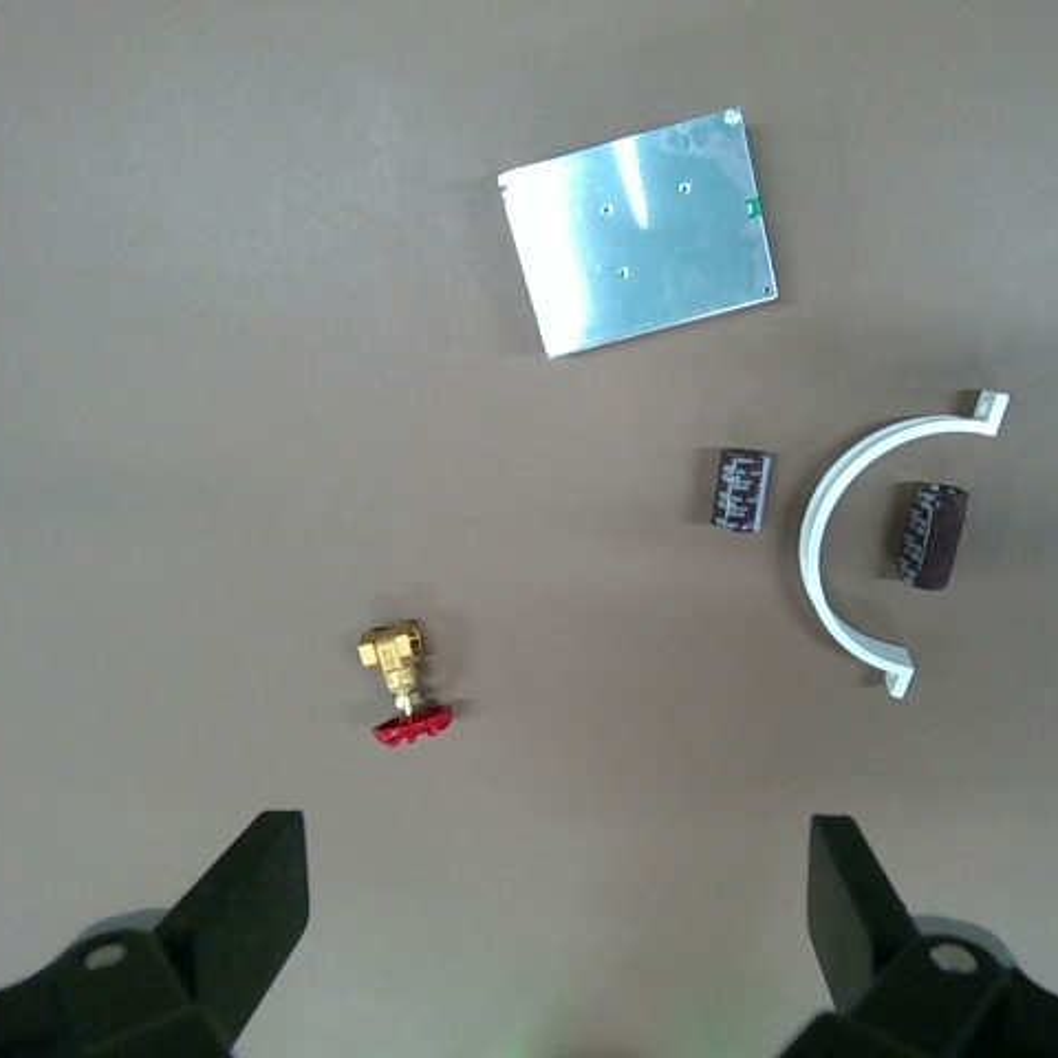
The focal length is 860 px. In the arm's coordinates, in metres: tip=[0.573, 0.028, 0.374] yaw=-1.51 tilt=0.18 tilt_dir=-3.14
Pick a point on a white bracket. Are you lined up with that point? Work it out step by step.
White bracket: at (891, 660)
Going straight down, the gripper lands at: (600, 476)
Offset right in the picture ≈ 0.182 m
Offset up in the picture ≈ -0.115 m
Picture right, in the arm's axes = (cos(yaw), sin(yaw)) = (cos(-1.51), sin(-1.51)) = (0.061, -0.998)
Picture up, in the arm's axes = (-sin(yaw), cos(yaw)) = (0.998, 0.061)
Move = offset right * picture right + offset up * picture up = 0.182 * (0.061, -0.998) + (-0.115) * (0.998, 0.061) = (-0.104, -0.189) m
Goal = tip + move = (0.573, 0.028) + (-0.104, -0.189) = (0.469, -0.161) m
Distance to move = sqrt((-0.104)^2 + (-0.189)^2) = 0.216 m
Lined up (within 0.02 m)? 0.216 >= 0.02, so no
